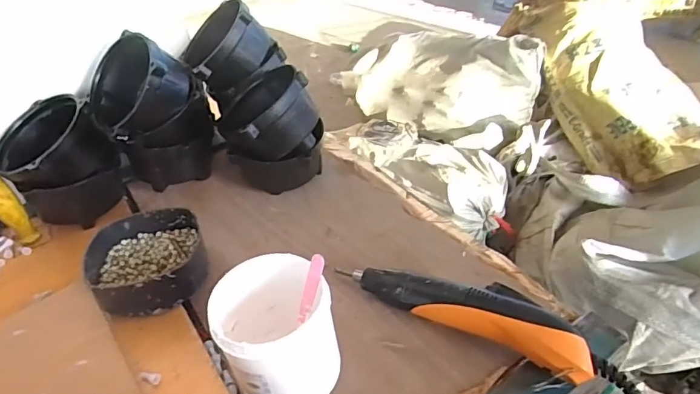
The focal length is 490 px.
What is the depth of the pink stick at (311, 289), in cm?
40.5
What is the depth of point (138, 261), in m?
0.51
